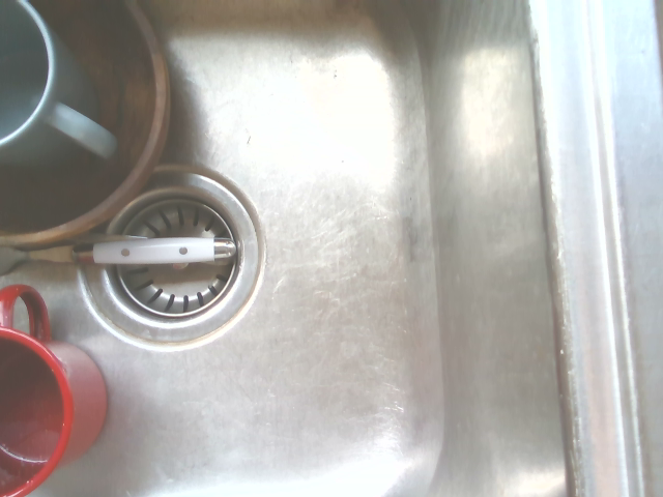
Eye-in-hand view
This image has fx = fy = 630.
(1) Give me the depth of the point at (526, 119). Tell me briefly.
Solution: Around 8.8 in.
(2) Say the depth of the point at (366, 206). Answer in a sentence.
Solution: It's about 14.7 in away.
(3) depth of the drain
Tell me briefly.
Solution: 14.8 in or so.
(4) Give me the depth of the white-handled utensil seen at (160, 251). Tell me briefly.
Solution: 14.2 in or so.
